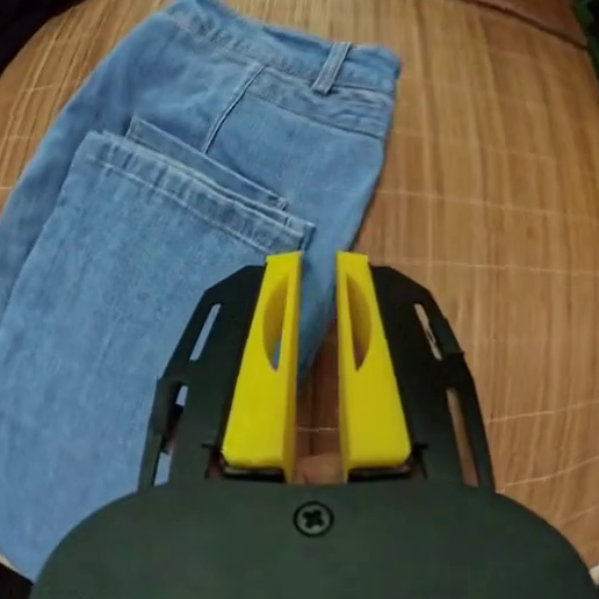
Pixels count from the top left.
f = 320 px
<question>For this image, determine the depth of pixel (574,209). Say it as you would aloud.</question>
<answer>twenty-two centimetres</answer>
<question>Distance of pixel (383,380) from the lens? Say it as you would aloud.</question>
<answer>eight centimetres</answer>
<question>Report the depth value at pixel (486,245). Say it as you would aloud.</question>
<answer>twenty-two centimetres</answer>
